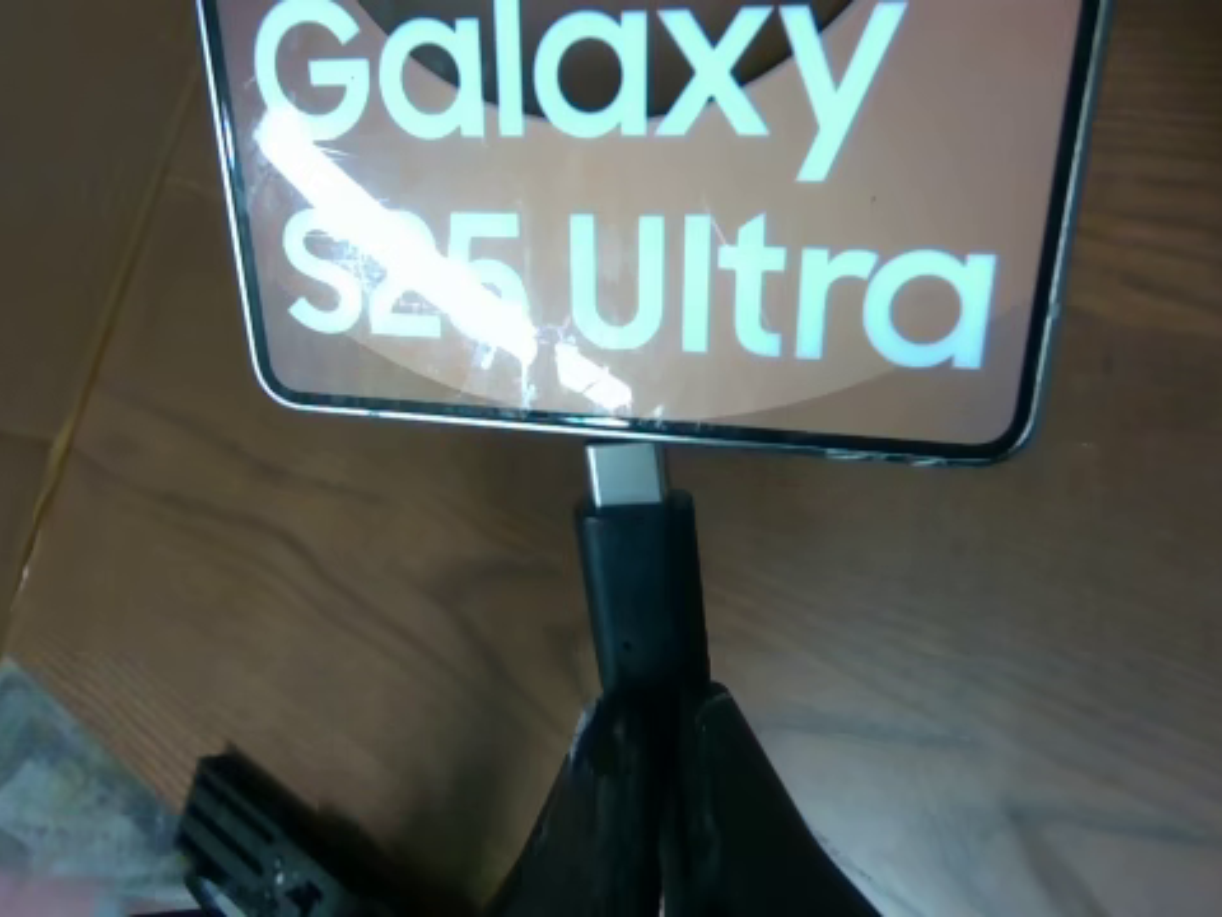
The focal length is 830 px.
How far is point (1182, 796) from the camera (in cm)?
29.7
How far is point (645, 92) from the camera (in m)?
0.075
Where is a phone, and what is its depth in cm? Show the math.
Location: (625, 217)
Opposite edges: (232, 231), (1067, 231)
Size in pixels = 1067 − 232 = 835 px
True size ≈ 8.3 cm
Distance from the camera = focal length × true size / size in pixels = 830 × 8.3 / 835 = 8.3 cm
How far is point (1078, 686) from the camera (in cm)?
32.0
